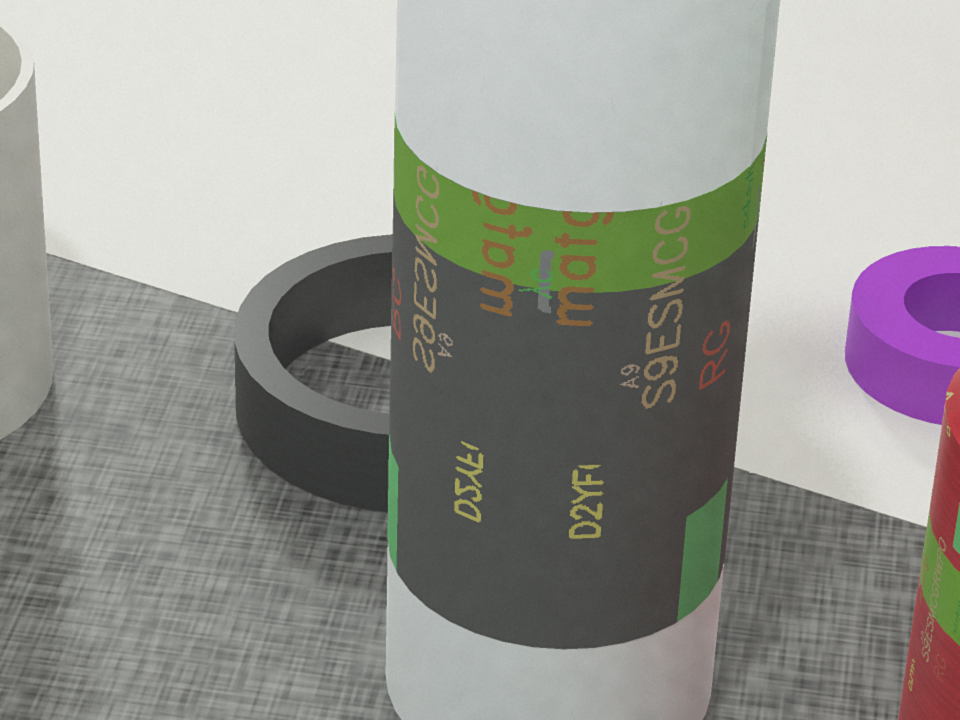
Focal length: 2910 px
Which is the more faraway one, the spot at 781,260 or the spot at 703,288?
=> The spot at 781,260 sits farther back.
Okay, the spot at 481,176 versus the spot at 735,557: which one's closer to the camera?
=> the spot at 481,176
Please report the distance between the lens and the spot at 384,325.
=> That's 0.797 m.
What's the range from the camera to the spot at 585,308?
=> Around 0.576 m.
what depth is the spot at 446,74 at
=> Depth: 0.560 m.
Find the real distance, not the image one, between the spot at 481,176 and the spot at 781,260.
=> It comes to 0.279 m.
